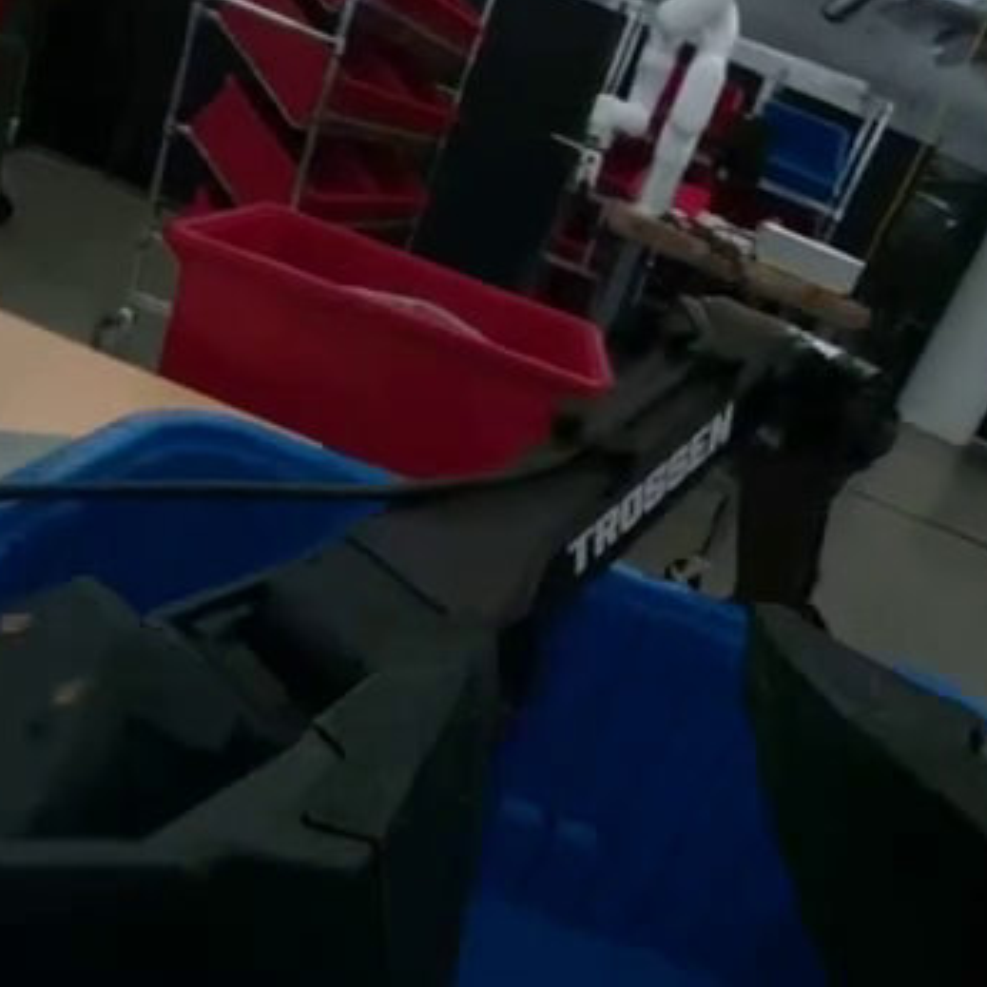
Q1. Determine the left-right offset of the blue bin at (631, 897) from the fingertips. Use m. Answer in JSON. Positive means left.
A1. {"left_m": -0.037}

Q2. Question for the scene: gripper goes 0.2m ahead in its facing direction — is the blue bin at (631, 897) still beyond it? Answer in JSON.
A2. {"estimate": true}

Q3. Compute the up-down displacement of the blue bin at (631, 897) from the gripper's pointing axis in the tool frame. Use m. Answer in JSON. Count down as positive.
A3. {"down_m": 0.286}

